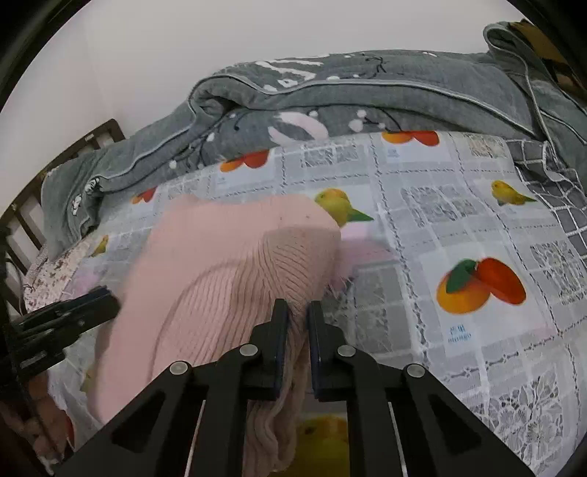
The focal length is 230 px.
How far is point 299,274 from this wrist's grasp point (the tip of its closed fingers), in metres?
0.022

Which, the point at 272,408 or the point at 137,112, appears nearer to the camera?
the point at 272,408

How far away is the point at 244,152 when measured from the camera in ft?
1.121

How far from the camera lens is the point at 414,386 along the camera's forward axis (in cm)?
5.6

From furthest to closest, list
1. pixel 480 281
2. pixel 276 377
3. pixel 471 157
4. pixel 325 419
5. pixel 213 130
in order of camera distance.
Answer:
pixel 213 130, pixel 471 157, pixel 480 281, pixel 325 419, pixel 276 377

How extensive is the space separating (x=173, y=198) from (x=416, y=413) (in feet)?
1.336

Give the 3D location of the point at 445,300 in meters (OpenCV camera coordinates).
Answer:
(0.105, 0.036, 0.133)

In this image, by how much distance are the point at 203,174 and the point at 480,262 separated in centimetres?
38.1

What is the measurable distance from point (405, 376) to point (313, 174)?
10.18 inches

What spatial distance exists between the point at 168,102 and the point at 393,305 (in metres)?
1.033

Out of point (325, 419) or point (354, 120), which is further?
point (354, 120)

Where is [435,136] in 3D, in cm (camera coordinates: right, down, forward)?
(19.0, -15.7, 24.2)

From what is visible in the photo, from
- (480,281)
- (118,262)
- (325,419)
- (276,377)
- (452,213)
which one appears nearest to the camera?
(276,377)

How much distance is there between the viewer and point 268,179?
0.963 feet

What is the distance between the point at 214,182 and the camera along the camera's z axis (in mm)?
318

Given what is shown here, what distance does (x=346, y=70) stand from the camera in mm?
300

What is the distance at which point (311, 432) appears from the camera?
0.331ft

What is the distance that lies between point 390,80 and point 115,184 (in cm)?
62.7

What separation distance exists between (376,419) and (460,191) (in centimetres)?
26.7

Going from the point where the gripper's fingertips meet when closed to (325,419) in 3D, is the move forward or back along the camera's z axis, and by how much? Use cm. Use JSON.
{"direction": "back", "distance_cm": 2.4}

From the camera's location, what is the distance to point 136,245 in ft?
1.041

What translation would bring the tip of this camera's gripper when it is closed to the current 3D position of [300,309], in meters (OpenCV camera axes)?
(0.000, -0.005, -0.011)

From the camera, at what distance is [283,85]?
34.9 cm

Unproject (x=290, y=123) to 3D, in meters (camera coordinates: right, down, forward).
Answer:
(-0.012, -0.199, 0.318)

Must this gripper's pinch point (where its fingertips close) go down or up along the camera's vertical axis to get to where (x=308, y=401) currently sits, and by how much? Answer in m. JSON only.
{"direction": "down", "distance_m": 0.057}

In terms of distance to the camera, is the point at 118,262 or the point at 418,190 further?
the point at 118,262

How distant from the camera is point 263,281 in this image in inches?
5.07
